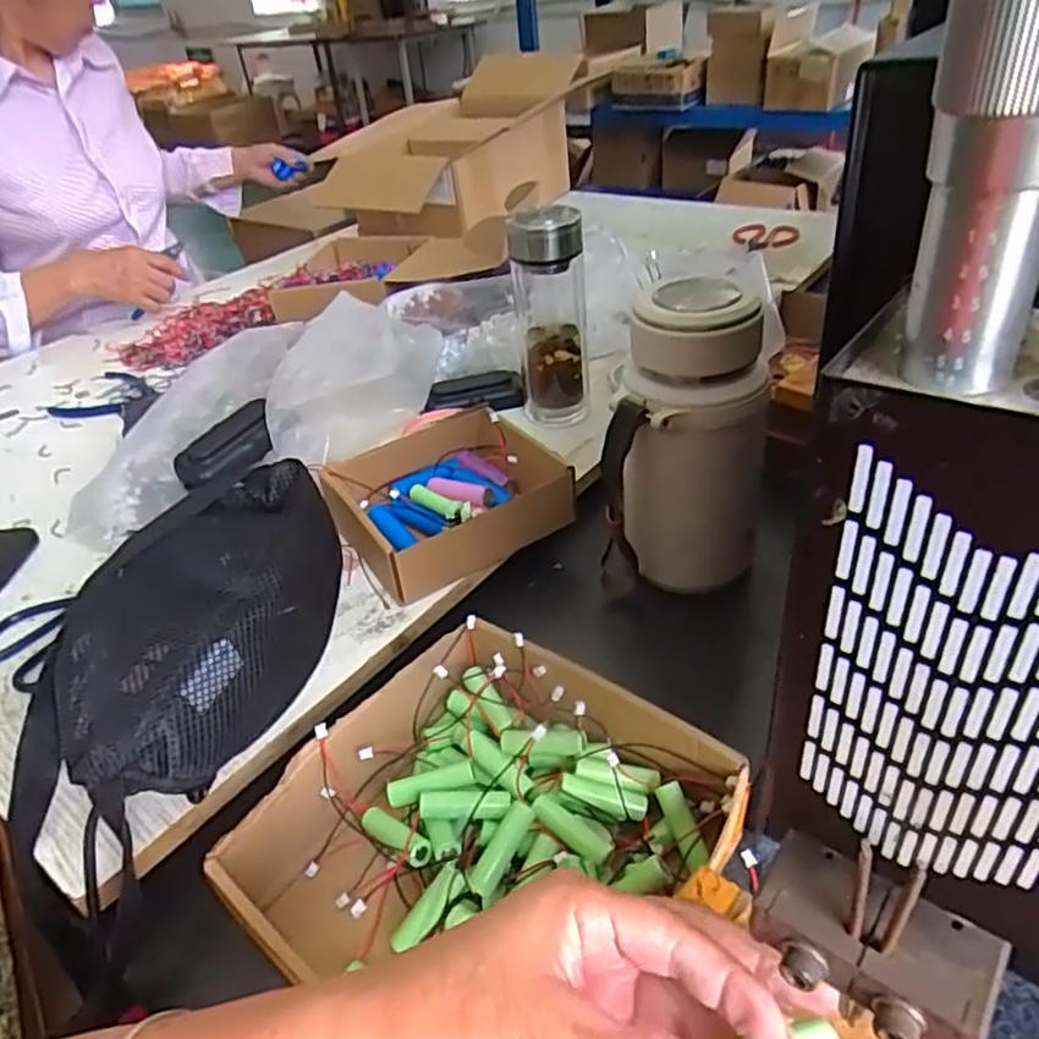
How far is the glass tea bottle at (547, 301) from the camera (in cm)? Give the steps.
Edge pixels: (544, 206), (554, 425)
True size: about 19.9 cm
Size in the image = sqrt((554 - 544)^2 + (425 - 206)^2) = 219 px
Focal length: about 760 px
Distance from the camera = focal length * true size / size in the image = 760 * 19.9 / 219 = 69.1 cm
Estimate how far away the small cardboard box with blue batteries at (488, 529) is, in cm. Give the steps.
Edge pixels: (348, 544), (556, 455)
True size: about 18.0 cm
Size in the image = sqrt((556 - 348)^2 + (544 - 455)^2) = 226 px
Distance from the camera = focal length * true size / size in the image = 760 * 18.0 / 226 = 60.5 cm
